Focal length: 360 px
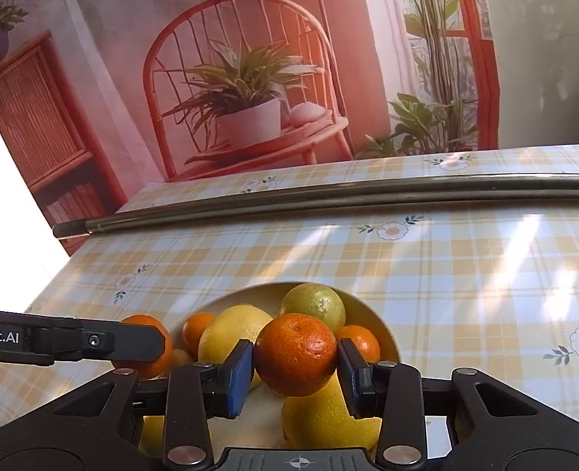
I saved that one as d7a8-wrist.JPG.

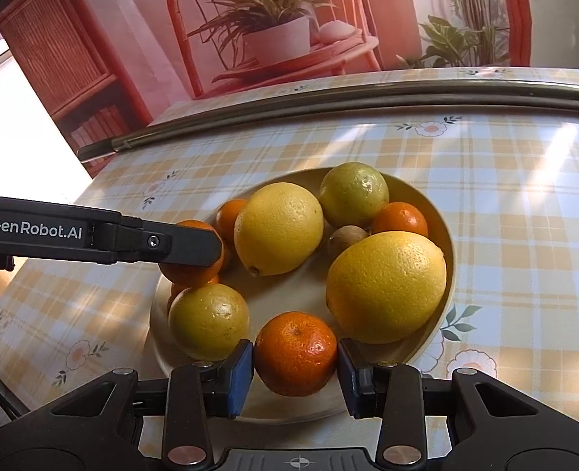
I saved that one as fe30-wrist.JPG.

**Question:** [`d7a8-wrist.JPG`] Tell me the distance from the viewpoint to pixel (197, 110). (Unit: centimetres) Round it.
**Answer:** 72 centimeters or so.

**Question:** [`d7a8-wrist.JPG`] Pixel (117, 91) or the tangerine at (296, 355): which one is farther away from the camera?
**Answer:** Pixel (117, 91) lies farther out.

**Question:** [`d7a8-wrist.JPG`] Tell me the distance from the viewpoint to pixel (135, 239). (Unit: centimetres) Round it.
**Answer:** The depth is 51 centimeters.

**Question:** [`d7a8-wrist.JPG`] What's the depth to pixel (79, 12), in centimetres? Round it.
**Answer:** About 53 centimeters from the camera.

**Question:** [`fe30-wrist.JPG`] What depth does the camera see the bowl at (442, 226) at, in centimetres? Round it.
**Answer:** 20 centimeters or so.

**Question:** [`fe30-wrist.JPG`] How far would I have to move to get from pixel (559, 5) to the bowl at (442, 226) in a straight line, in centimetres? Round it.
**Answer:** My estimate is 137 centimeters.

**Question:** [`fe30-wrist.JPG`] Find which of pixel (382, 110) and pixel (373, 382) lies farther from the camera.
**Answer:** Pixel (382, 110) sits farther back.

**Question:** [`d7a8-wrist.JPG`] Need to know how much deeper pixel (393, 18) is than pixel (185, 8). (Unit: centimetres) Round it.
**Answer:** About 12 centimeters further away.

